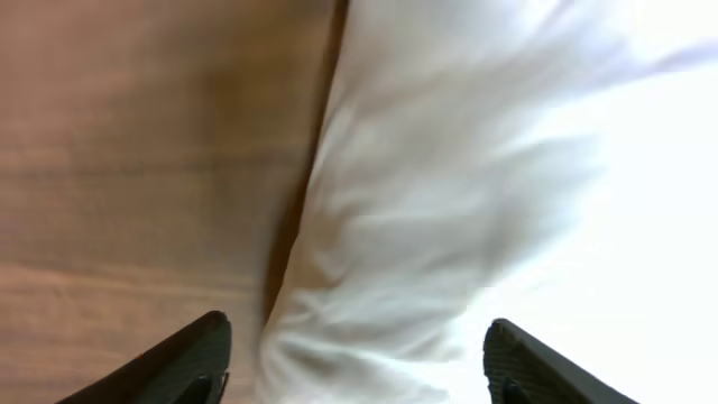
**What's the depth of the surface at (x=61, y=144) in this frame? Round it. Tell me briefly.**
The surface at (x=61, y=144) lies at roughly 14 cm from the camera.

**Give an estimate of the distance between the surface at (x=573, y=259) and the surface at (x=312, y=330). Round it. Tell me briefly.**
The straight-line distance between the surface at (x=573, y=259) and the surface at (x=312, y=330) is 13 cm.

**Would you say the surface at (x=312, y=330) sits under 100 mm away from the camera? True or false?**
False.

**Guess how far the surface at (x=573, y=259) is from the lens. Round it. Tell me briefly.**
The range from the camera to the surface at (x=573, y=259) is 17 cm.

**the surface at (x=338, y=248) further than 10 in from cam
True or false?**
False.

